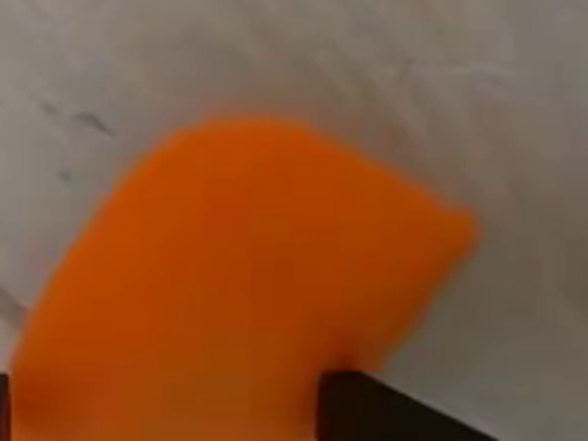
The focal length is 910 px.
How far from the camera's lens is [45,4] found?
0.10 metres

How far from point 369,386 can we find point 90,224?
3.7 centimetres

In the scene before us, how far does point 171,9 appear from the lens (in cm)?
10.1

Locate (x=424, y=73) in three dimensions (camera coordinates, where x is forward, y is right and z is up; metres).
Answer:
(0.101, 0.013, 0.015)

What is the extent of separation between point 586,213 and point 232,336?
40 millimetres

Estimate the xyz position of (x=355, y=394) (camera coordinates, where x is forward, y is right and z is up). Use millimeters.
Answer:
(103, 6, -19)

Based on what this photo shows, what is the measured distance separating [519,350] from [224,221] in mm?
36

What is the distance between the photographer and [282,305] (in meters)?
0.10

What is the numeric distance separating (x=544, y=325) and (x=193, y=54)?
49mm

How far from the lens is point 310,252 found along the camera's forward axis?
103 millimetres

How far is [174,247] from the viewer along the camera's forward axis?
0.10m

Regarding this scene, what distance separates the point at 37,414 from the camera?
0.11 metres

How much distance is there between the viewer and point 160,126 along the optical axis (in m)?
0.10

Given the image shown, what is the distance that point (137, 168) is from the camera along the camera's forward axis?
10.5 cm

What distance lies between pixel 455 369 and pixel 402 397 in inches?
0.43

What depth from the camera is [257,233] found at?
0.337ft

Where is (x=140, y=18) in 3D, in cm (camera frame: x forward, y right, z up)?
(10.1, -1.7, 2.3)
